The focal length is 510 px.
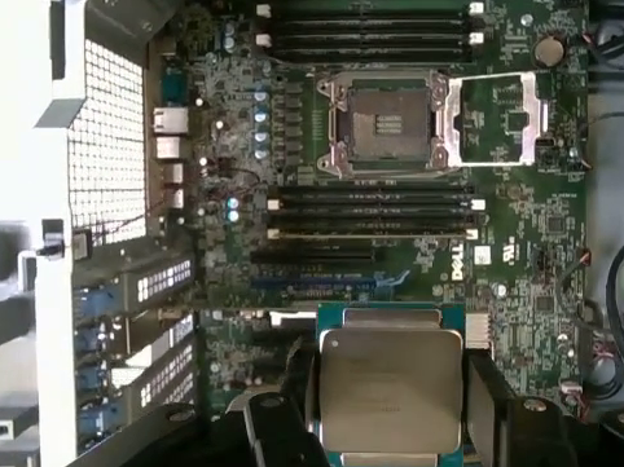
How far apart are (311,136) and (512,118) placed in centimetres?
14.5

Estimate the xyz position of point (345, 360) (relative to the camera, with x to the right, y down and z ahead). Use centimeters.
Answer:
(1.0, 3.8, 15.6)

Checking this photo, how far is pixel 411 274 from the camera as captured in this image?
37.2cm

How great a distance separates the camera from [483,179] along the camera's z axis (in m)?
0.360

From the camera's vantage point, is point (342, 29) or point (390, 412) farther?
point (342, 29)

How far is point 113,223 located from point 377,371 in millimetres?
204

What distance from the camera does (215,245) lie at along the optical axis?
1.261ft

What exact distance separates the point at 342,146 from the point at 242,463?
0.927 feet

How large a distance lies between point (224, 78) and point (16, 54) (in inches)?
6.85

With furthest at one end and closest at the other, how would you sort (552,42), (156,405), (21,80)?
1. (21,80)
2. (552,42)
3. (156,405)

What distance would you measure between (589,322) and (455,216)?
12.7cm

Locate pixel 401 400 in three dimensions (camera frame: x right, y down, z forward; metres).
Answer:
(0.027, 0.050, 0.155)

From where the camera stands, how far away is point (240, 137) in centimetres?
37.4

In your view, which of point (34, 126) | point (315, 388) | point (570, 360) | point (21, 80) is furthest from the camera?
point (21, 80)

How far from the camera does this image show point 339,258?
0.372 metres

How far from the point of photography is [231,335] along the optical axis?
0.389 meters

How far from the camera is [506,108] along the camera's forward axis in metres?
0.354

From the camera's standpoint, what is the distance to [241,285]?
38.5 centimetres

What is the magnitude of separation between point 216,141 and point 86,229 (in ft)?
0.460

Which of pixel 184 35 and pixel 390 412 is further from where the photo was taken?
pixel 184 35

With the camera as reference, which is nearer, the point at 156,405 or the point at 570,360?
the point at 156,405

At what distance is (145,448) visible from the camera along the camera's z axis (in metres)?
0.096

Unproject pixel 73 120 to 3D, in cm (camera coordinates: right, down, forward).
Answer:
(-10.7, -5.1, 23.5)
